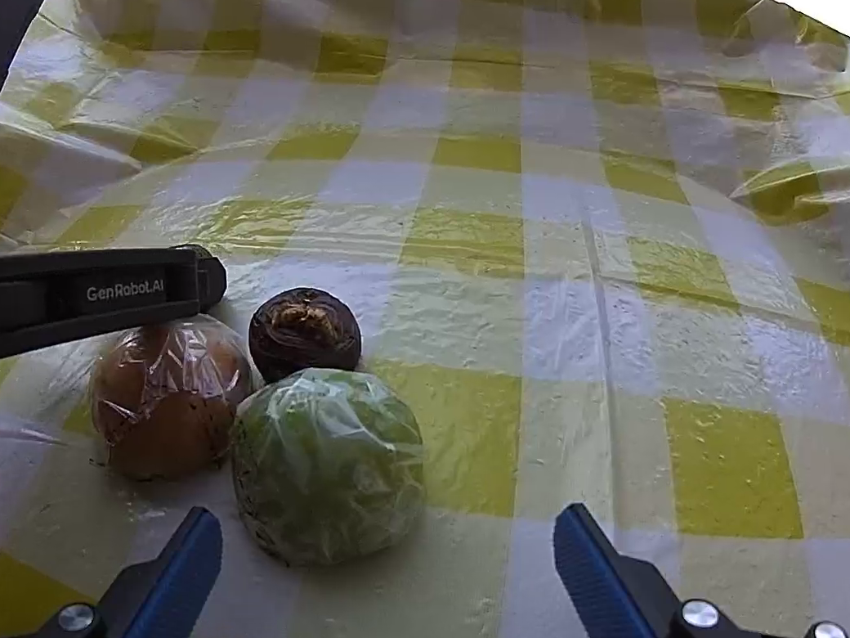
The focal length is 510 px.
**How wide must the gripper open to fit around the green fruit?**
approx. 51 millimetres

